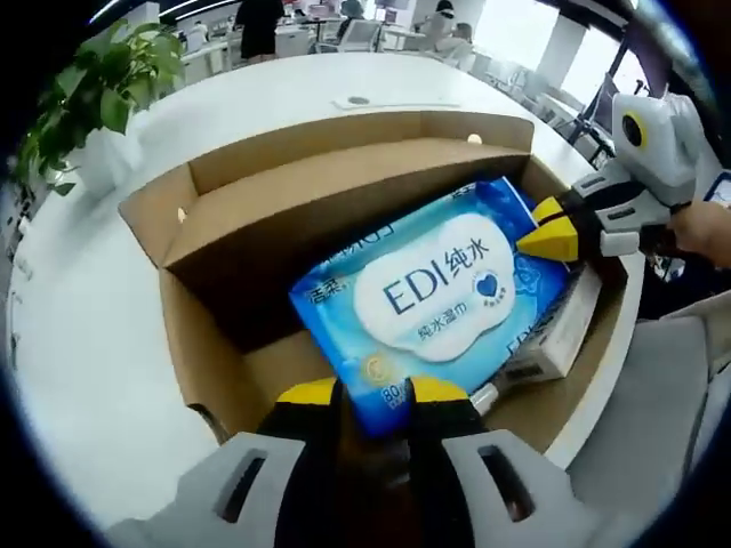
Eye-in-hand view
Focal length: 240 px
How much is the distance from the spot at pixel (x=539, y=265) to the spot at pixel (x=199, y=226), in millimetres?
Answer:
223
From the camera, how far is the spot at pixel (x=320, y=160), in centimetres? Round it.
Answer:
20
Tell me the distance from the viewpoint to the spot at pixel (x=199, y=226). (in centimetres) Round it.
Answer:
11
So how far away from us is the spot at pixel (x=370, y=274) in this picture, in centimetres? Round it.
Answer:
14
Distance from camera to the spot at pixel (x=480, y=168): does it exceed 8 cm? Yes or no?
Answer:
Yes
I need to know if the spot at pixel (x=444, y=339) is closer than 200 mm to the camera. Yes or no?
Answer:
Yes
